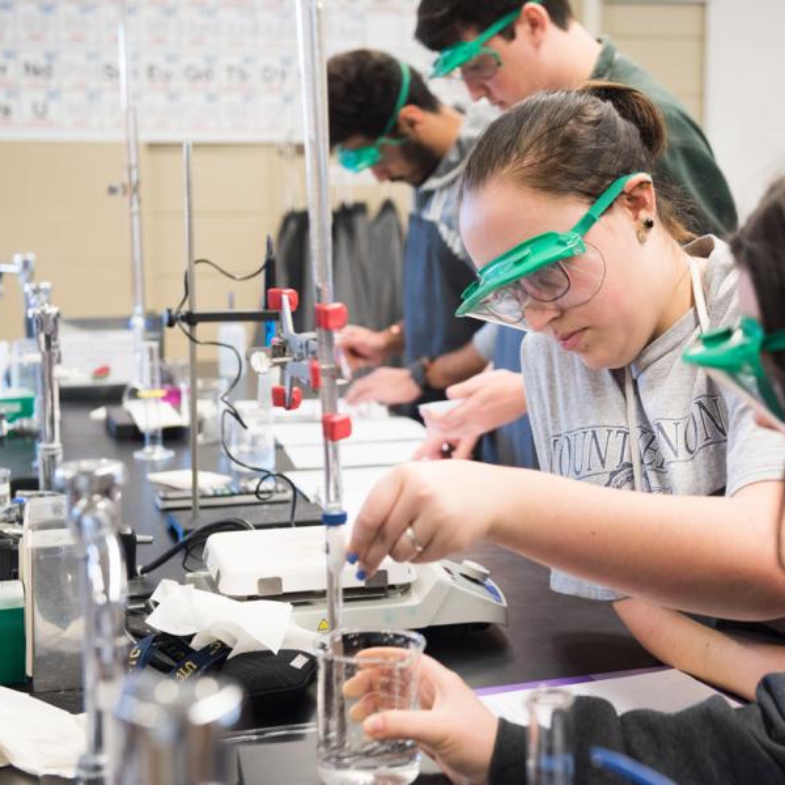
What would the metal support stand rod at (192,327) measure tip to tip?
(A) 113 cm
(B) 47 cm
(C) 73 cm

B

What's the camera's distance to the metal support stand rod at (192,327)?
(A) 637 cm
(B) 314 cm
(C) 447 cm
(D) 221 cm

D

